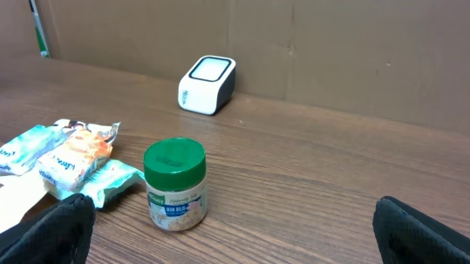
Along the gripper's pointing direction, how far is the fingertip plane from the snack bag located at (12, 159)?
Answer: about 20.5cm
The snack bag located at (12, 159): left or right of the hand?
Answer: left
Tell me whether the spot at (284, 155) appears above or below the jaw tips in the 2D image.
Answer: above
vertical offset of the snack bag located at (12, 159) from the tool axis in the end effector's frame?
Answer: 12.7cm down
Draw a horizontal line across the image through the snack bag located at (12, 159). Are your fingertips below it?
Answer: yes
